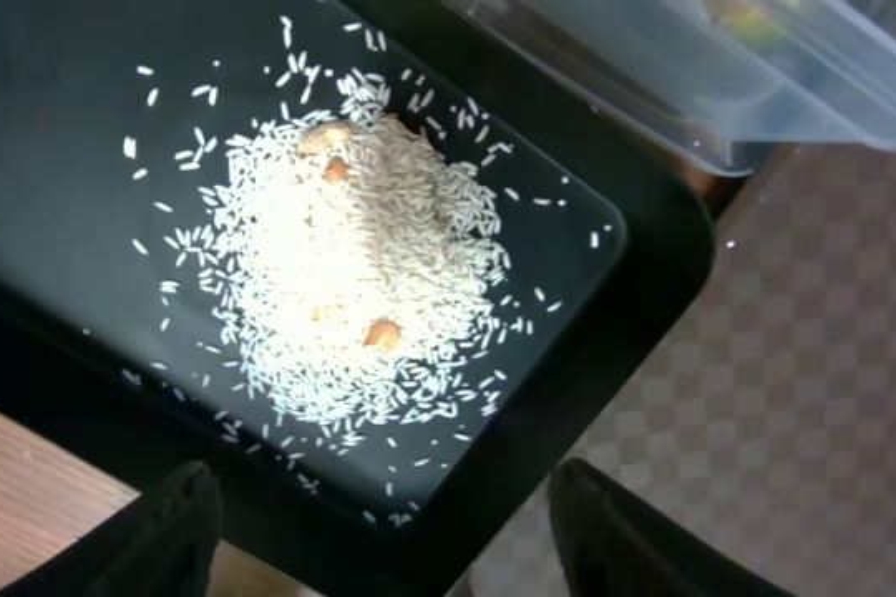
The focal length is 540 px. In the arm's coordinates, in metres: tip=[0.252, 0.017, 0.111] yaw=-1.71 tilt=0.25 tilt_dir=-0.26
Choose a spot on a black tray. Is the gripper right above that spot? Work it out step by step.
Black tray: pixel (22, 237)
Spot straight below the gripper: (367, 326)
Error right in the picture ≈ -0.132 m
Error up in the picture ≈ 0.032 m
Picture right, in the arm's axes = (cos(yaw), sin(yaw)) = (cos(-1.71), sin(-1.71)) = (-0.139, -0.990)
Picture up, in the arm's axes = (-sin(yaw), cos(yaw)) = (0.990, -0.139)
Move = error right * picture right + error up * picture up = -0.132 * (-0.139, -0.990) + 0.032 * (0.990, -0.139) = (0.050, 0.126) m
Target = tip + move = (0.252, 0.017) + (0.050, 0.126) = (0.302, 0.143) m
Length of the move = sqrt(0.050^2 + 0.126^2) = 0.136 m
Lined up (within 0.02 m)? 0.136 >= 0.02, so no
